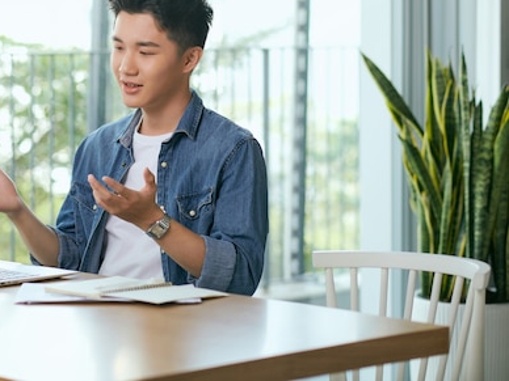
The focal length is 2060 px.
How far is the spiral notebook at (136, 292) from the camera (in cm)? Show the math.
Opposite edges: (47, 284), (226, 296)
True size ≈ 30.9 cm
Apparent size = √((226 - 47)² + (296 - 284)²) = 179 px
Distance from the camera = focal length × true size / apparent size = 2060 × 30.9 / 179 = 355.6 cm
